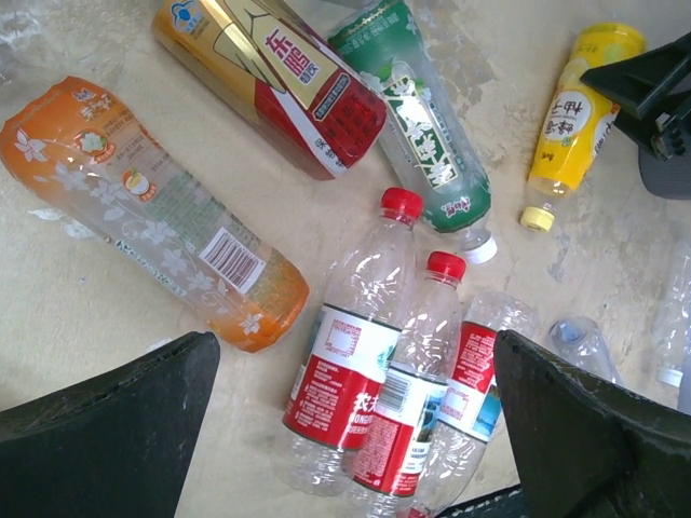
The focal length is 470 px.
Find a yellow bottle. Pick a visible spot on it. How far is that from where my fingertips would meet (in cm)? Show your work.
Where the fingertips would meet: pixel (353, 339), depth ≈ 14.8 cm
Yellow bottle: pixel (610, 42), depth ≈ 46.6 cm
Forward = object depth − fingertip depth = 46.6 − 14.8 = 31.8 cm
Right of the fingertips ≈ 24.4 cm
Down from the fingertips ≈ -24.8 cm
Distance = √(forward² + right² + down²) = √(31.8² + 24.4² + (-24.8)²) = 47.1 cm
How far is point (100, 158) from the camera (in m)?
0.225
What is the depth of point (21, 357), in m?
0.266
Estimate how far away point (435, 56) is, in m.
0.411
